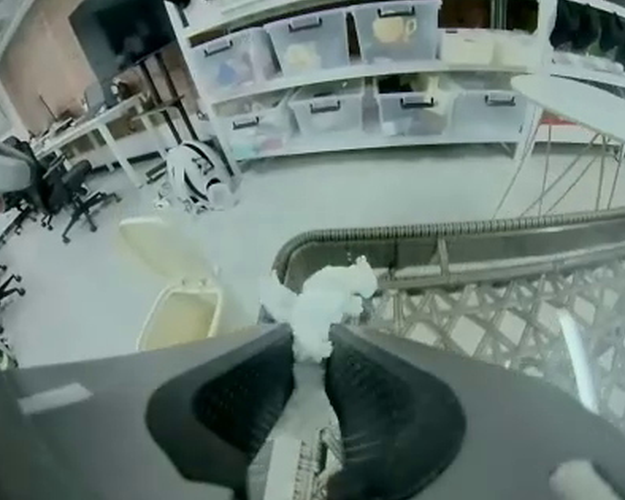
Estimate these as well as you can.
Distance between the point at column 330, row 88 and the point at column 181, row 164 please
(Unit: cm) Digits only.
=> 102
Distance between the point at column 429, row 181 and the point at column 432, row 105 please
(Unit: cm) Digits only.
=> 42
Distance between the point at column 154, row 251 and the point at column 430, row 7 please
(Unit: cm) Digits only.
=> 138
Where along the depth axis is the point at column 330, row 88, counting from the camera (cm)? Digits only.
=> 125
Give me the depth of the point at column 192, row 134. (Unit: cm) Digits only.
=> 186
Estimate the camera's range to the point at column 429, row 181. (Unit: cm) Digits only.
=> 123
